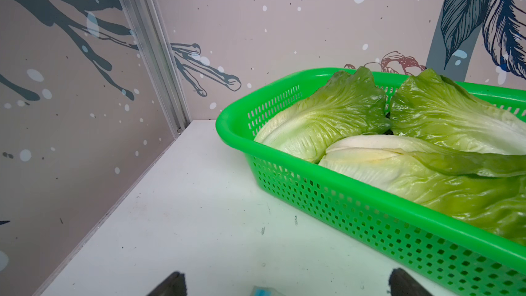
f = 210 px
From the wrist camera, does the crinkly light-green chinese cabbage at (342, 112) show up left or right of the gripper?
right
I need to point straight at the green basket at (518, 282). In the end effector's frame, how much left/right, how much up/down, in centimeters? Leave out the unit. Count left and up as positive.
-14.4, -3.2
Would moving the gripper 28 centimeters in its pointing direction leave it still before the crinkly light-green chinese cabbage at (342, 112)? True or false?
false
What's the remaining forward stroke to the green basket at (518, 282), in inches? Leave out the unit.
0.8
